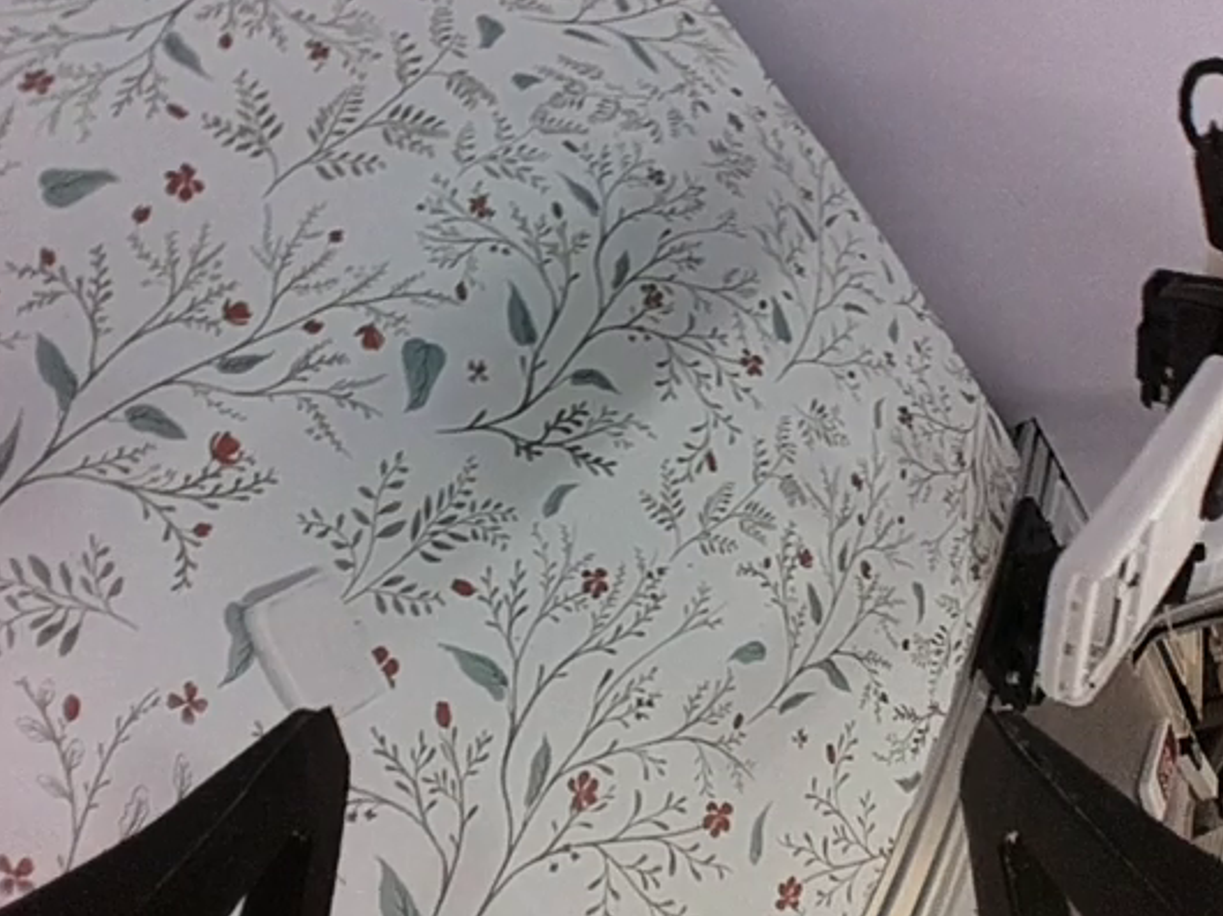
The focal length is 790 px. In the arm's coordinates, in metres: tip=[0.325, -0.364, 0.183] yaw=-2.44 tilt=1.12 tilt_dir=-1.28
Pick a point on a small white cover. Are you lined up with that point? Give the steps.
Small white cover: at (305, 649)
Going straight down, the gripper lands at: (286, 746)
Offset right in the picture ≈ 0.003 m
Offset up in the picture ≈ 0.034 m
Picture right, in the arm's axes = (cos(yaw), sin(yaw)) = (cos(-2.44), sin(-2.44)) = (-0.764, -0.645)
Picture up, in the arm's axes = (-sin(yaw), cos(yaw)) = (0.645, -0.764)
Move = offset right × picture right + offset up × picture up = 0.003 × (-0.764, -0.645) + 0.034 × (0.645, -0.764) = (0.020, -0.028) m
Goal = tip + move = (0.325, -0.364) + (0.020, -0.028) = (0.345, -0.392) m
Length of the move = √(0.020² + (-0.028)²) = 0.034 m
Lined up (within 0.02 m)? 0.034 ≥ 0.02, so no
